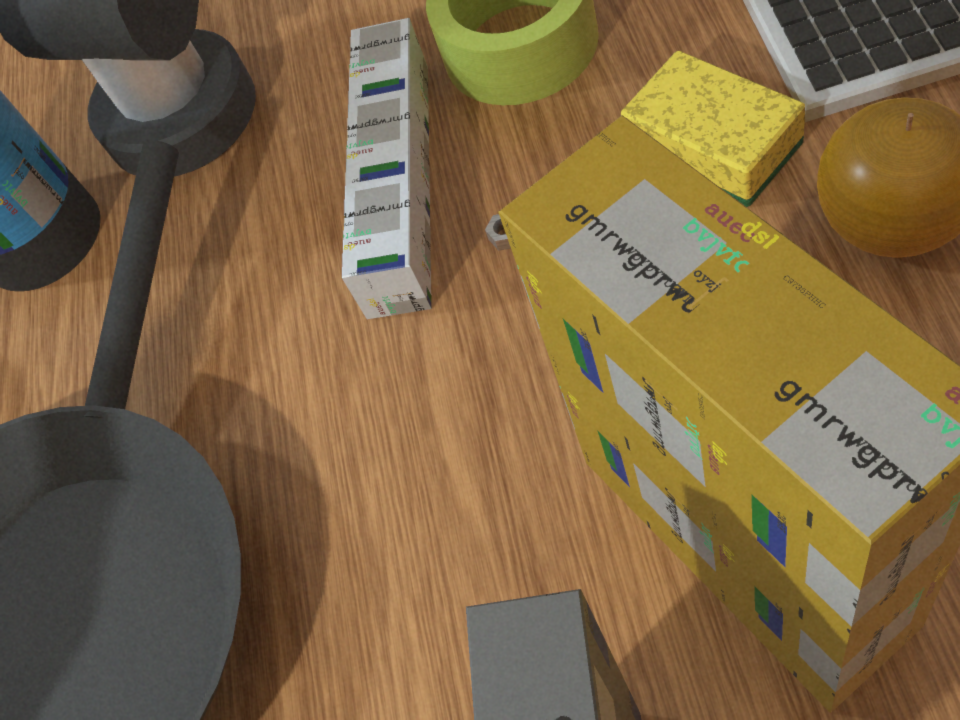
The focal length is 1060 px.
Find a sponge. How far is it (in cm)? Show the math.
Location: (720, 123)
Opposite edges: (659, 70), (785, 162)
Apparent size = sqrt((785 - 659)^2 + (162 - 70)^2) = 156 px
Actual size: about 9.3 cm
Depth = focal length * actual size / apparent size = 1060 * 9.3 / 156 = 63.2 cm
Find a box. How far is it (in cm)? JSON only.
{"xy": [746, 404], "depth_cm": 31.3}
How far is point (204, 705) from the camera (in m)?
0.488
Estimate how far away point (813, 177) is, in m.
0.609
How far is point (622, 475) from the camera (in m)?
0.496
